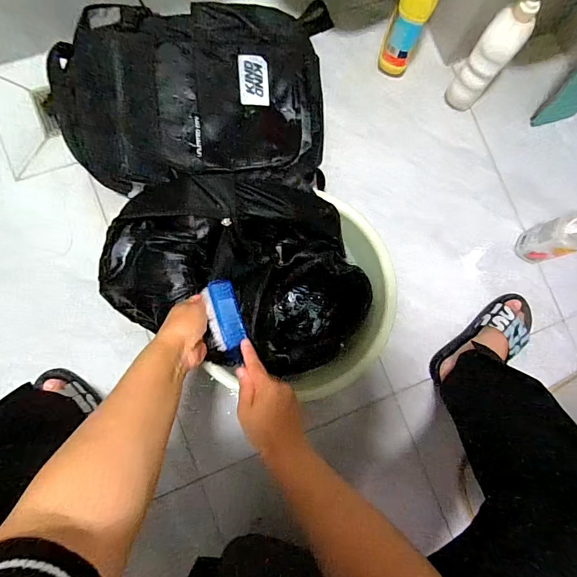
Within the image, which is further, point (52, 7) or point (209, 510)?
point (52, 7)

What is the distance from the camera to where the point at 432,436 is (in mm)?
697

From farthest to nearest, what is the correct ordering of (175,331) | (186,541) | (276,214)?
(186,541), (276,214), (175,331)

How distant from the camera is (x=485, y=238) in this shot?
2.502ft

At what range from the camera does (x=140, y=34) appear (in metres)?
0.704

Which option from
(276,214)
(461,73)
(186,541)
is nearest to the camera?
(276,214)

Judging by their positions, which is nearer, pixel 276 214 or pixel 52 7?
pixel 276 214

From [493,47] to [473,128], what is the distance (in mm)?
181

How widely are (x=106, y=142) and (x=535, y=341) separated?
955 millimetres

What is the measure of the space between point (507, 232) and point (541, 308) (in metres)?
0.181

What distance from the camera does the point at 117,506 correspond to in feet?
0.976

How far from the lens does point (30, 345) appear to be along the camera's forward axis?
0.736m

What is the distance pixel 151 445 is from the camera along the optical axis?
35.4 centimetres

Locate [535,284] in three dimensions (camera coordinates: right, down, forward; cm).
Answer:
(54.9, -0.9, 75.4)

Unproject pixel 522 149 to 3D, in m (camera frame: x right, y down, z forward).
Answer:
(0.570, -0.336, 0.839)

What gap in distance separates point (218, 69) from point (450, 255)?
1.969ft

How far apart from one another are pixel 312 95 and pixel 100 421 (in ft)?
2.225

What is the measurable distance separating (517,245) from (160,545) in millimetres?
929

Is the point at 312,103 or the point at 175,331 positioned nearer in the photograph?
the point at 175,331

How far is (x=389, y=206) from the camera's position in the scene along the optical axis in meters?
0.763

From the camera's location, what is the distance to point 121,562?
11.31 inches

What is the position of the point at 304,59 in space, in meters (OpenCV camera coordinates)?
(0.036, -0.450, 0.724)

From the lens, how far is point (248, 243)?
0.577 meters
